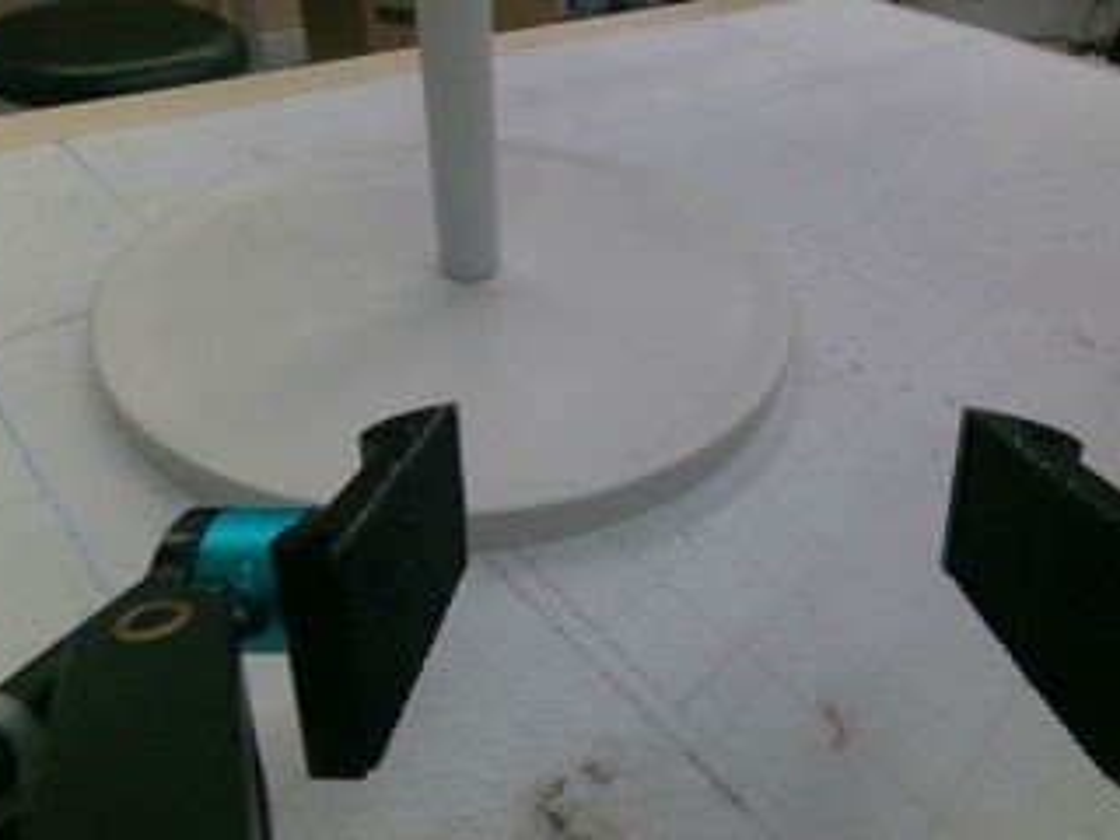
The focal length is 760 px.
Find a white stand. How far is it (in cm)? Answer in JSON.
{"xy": [285, 327], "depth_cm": 21.3}
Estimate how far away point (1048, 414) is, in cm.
23.7
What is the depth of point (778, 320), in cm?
24.1
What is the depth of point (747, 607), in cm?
17.1
